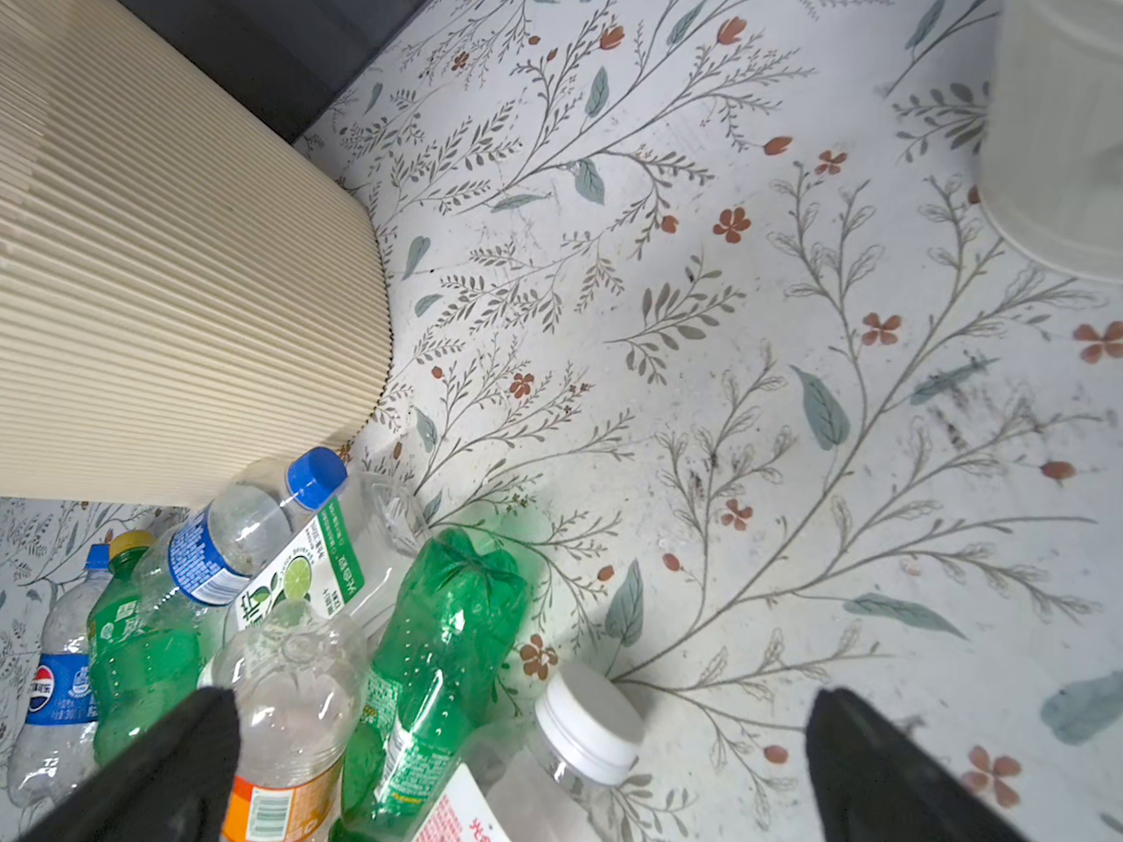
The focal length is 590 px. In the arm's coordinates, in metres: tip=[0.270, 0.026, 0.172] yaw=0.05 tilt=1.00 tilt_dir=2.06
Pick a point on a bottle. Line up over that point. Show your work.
Bottle: at (155, 622)
Where the gripper would land: (758, 675)
Gap right in the picture: about -0.348 m
Gap up in the picture: about 0.025 m
Picture right, in the arm's axes = (cos(yaw), sin(yaw)) = (cos(0.05), sin(0.05)) = (0.999, 0.050)
Picture up, in the arm's axes = (-sin(yaw), cos(yaw)) = (-0.050, 0.999)
Move = gap right * picture right + gap up * picture up = -0.348 * (0.999, 0.050) + 0.025 * (-0.050, 0.999) = (-0.349, 0.008) m
Goal = tip + move = (0.270, 0.026) + (-0.349, 0.008) = (-0.079, 0.034) m
Length of the move = sqrt((-0.349)^2 + 0.008^2) = 0.349 m
Lined up before the move (within 0.02 m)? 0.349 >= 0.02, so no
